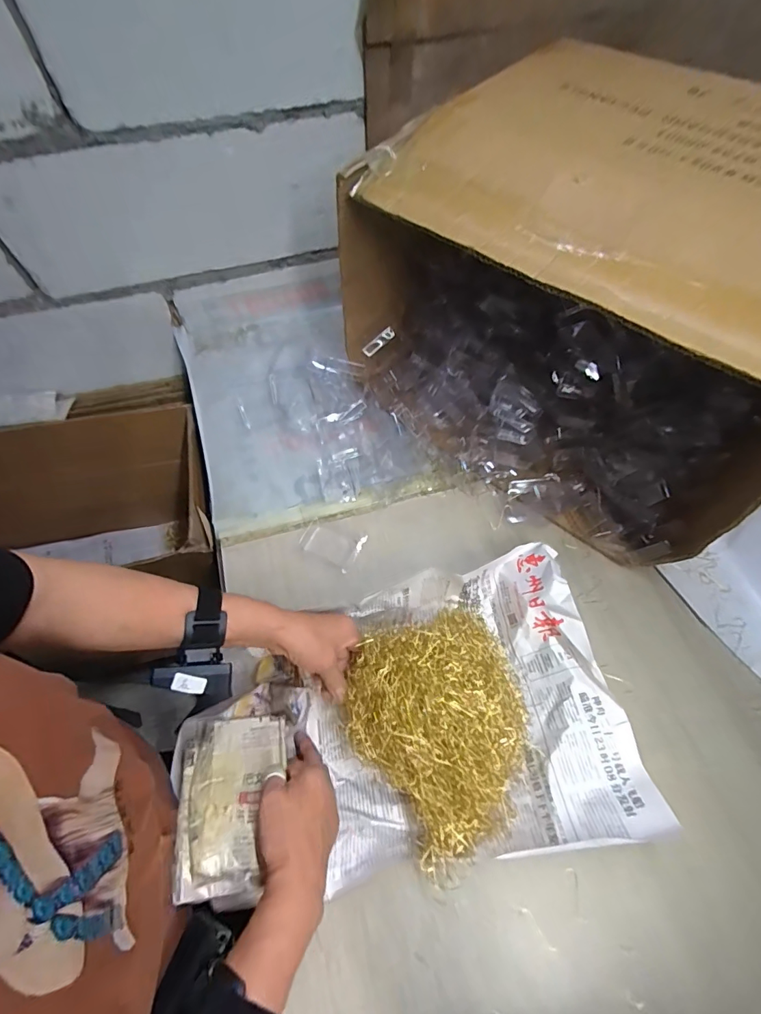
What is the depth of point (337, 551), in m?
0.645
